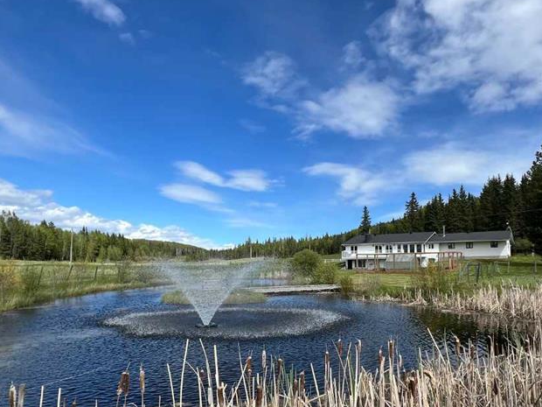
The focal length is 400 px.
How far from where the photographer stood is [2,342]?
15735mm

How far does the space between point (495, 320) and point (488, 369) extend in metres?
13.2

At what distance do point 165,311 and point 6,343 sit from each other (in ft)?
31.3

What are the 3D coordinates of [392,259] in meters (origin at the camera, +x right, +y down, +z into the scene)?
(15.92, 7.47, 50.67)

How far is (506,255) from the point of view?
54612 mm

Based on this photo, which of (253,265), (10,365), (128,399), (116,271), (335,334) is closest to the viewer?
(128,399)

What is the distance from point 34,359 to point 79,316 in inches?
414

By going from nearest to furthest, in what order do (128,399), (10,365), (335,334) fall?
(128,399), (10,365), (335,334)

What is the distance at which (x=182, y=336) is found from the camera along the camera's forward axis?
15757 millimetres

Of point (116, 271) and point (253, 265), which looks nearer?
point (253, 265)

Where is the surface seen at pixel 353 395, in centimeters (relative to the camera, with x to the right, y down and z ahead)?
(88, 206, 405)

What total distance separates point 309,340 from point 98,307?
18.1 m

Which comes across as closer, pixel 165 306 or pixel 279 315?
pixel 279 315

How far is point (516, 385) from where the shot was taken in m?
4.55

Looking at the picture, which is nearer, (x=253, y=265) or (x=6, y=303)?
(x=6, y=303)

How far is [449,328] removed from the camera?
597 inches

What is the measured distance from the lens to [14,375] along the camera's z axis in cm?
1116

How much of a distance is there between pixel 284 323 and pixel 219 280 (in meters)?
11.2

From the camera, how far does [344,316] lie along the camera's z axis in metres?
19.9

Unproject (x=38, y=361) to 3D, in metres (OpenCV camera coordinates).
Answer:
(-6.69, 4.74, 12.62)

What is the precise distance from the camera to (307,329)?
54.1ft

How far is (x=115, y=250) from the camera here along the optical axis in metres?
80.7

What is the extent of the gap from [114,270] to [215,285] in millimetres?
26513
